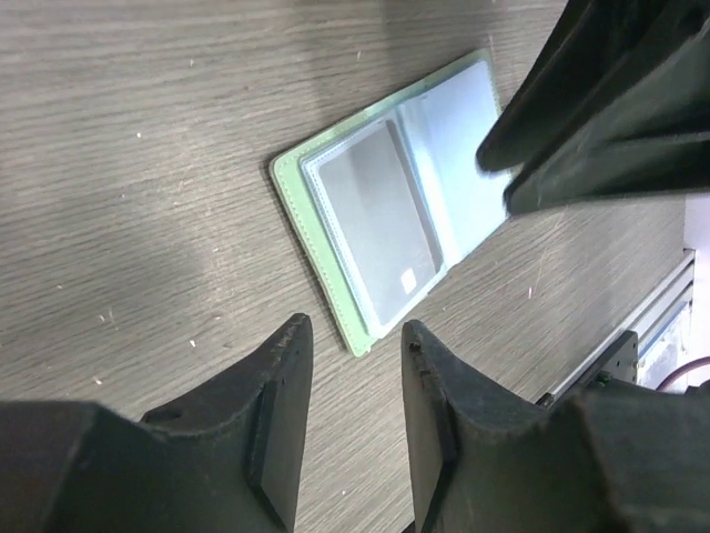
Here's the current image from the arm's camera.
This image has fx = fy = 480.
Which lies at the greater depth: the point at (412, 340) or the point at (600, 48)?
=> the point at (600, 48)
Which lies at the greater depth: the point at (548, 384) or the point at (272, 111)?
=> the point at (548, 384)
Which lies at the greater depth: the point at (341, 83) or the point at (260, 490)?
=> the point at (341, 83)
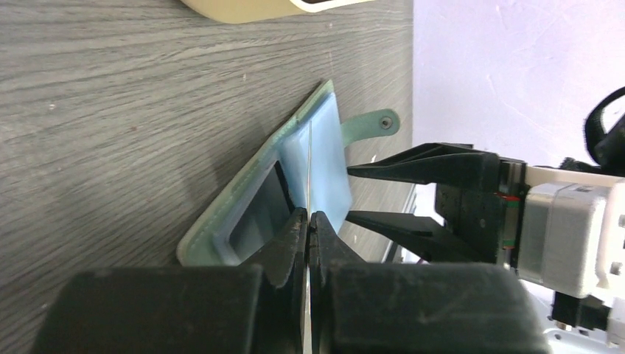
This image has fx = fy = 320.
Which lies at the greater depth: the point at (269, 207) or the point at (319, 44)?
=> the point at (319, 44)
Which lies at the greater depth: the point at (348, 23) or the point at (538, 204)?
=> the point at (348, 23)
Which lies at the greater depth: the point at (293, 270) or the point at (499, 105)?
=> the point at (499, 105)
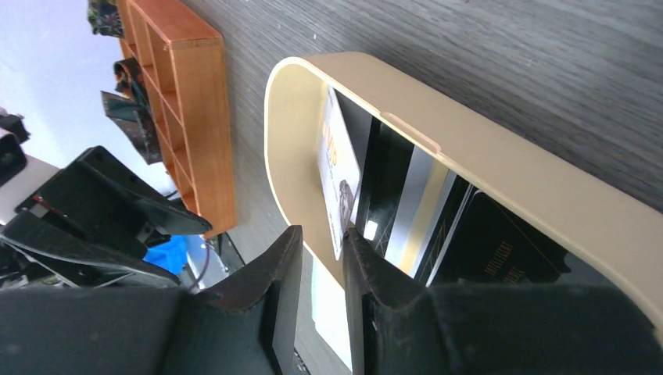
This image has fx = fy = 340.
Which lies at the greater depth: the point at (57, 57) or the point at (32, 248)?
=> the point at (57, 57)
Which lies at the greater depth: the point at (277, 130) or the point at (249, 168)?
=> the point at (249, 168)
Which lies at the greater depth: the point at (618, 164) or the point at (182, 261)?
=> the point at (182, 261)
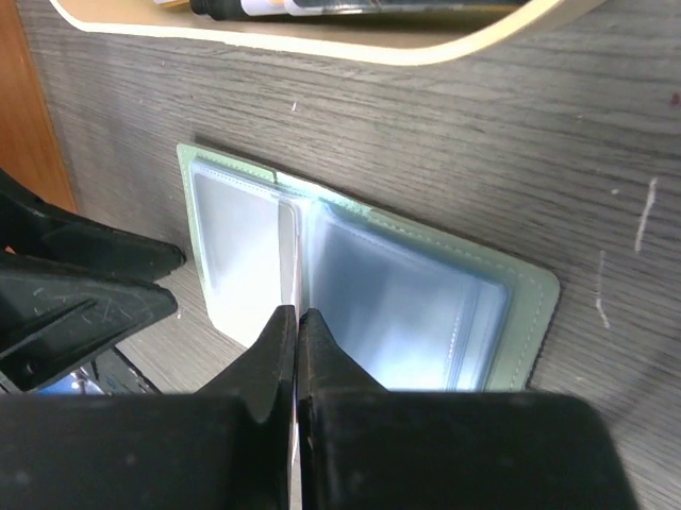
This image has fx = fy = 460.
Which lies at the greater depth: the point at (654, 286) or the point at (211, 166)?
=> the point at (211, 166)
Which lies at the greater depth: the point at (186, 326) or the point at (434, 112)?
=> the point at (186, 326)
